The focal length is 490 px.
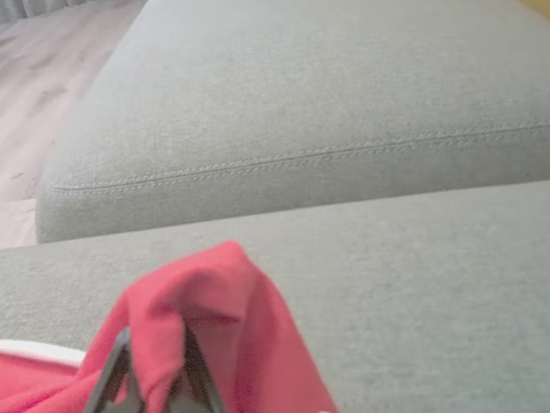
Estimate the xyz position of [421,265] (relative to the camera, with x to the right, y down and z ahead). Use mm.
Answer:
(66, 28, 250)

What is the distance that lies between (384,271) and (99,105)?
42.6 centimetres

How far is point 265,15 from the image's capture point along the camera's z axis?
687 millimetres

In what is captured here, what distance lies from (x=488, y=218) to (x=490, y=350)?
10.4 centimetres

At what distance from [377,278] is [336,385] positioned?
7.0 cm

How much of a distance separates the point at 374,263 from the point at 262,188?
0.211 meters

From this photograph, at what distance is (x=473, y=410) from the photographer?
0.174 metres

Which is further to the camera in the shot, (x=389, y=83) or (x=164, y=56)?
(x=164, y=56)

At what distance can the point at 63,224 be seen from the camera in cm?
46.0

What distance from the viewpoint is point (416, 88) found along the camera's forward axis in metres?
0.482

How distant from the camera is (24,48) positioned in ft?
8.332

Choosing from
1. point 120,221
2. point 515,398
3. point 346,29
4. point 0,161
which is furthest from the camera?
point 0,161

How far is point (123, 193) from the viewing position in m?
0.454

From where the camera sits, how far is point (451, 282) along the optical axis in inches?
9.33

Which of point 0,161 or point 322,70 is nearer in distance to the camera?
point 322,70

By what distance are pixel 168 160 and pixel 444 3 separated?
1.259 ft

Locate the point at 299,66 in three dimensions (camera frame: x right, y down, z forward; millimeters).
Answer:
(19, -133, 535)

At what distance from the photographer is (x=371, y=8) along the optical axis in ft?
2.156

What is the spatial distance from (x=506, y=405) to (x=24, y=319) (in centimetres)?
21.1

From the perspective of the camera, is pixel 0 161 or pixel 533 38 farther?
pixel 0 161

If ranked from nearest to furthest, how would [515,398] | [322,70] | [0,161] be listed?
[515,398], [322,70], [0,161]

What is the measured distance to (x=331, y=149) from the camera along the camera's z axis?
0.455 metres

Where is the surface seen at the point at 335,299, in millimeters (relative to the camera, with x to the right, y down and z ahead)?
(26, 41, 229)
